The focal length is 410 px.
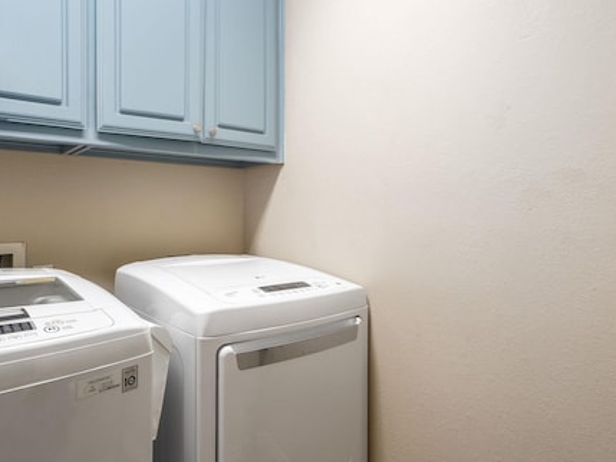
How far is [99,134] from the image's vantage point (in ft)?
3.68

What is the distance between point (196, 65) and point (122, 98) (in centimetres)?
29

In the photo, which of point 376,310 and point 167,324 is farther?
point 376,310

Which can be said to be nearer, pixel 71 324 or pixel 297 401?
pixel 71 324

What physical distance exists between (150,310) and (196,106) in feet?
2.23

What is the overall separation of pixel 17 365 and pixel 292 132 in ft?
3.91

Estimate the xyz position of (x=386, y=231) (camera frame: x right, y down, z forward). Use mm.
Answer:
(233, -1, 1296)

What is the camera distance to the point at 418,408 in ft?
4.14

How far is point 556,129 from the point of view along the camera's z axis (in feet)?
3.22

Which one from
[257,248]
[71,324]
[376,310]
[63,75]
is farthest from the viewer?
[257,248]

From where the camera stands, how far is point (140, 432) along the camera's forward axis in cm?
82

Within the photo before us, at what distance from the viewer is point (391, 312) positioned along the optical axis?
130cm

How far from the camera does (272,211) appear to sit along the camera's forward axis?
5.58 feet

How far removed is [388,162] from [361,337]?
0.54m

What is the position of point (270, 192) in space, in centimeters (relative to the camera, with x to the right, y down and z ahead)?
(-16, -16, 170)

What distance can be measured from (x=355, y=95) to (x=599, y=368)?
940 mm

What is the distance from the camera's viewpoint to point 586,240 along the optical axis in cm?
96

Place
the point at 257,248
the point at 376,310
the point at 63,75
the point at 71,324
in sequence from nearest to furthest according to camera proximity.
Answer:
the point at 71,324, the point at 63,75, the point at 376,310, the point at 257,248

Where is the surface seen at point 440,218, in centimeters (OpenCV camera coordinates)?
(35, -4, 118)

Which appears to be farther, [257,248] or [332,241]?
[257,248]

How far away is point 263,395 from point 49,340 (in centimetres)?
54

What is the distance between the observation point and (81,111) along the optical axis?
1.06m

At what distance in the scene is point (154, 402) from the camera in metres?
0.90
